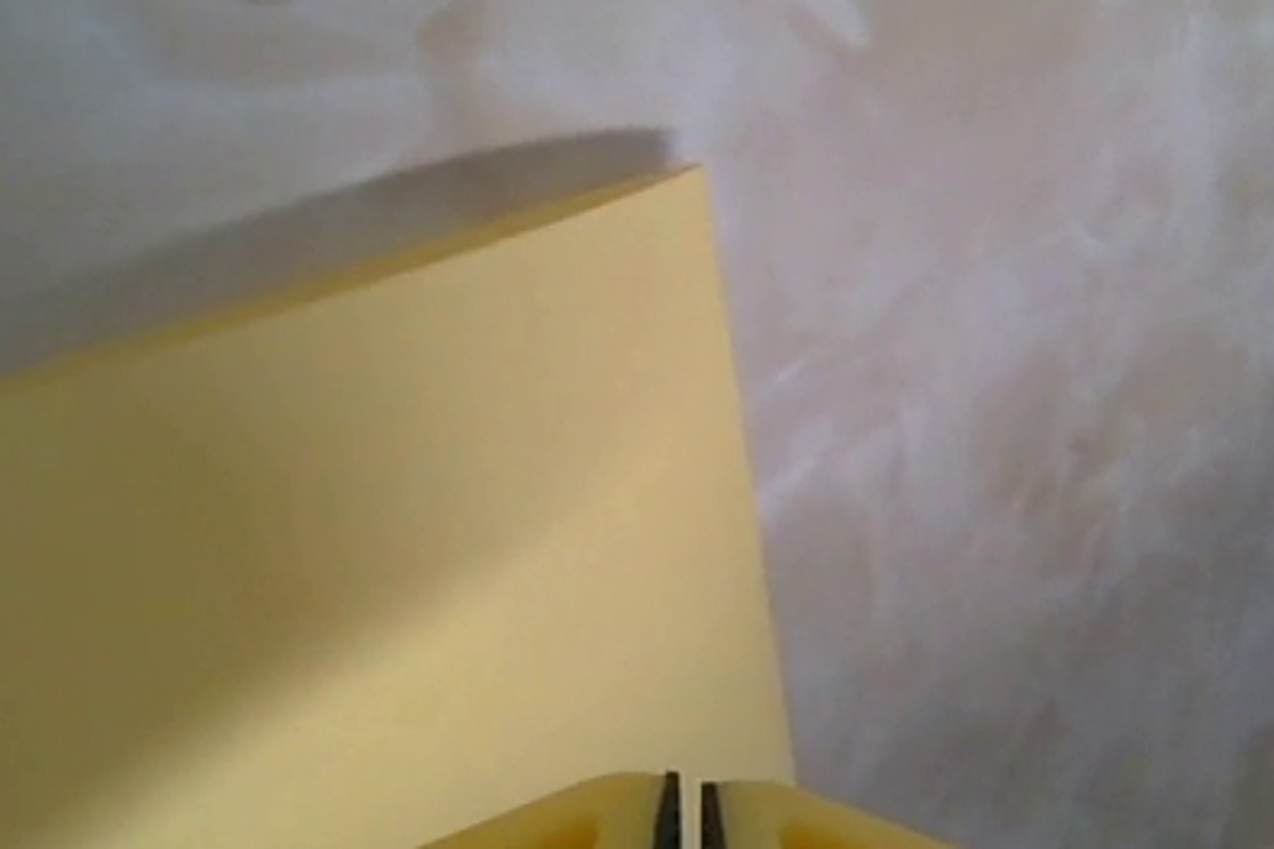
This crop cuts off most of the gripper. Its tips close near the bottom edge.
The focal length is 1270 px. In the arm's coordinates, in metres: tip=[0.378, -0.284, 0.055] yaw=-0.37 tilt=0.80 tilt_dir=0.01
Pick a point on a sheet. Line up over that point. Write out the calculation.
Sheet: pixel (255, 625)
Spot straight below the gripper: (437, 692)
Error right in the picture ≈ -0.017 m
Error up in the picture ≈ 0.012 m
Picture right, in the arm's axes = (cos(yaw), sin(yaw)) = (cos(-0.37), sin(-0.37)) = (0.932, -0.362)
Picture up, in the arm's axes = (-sin(yaw), cos(yaw)) = (0.362, 0.932)
Move = error right × picture right + error up × picture up = -0.017 × (0.932, -0.362) + 0.012 × (0.362, 0.932) = (-0.011, 0.017) m
Goal = tip + move = (0.378, -0.284) + (-0.011, 0.017) = (0.367, -0.267) m
Length of the move = √((-0.011)² + 0.017²) = 0.02025 m
Already lined up (within 0.02 m)? 0.02025 ≥ 0.02, so no
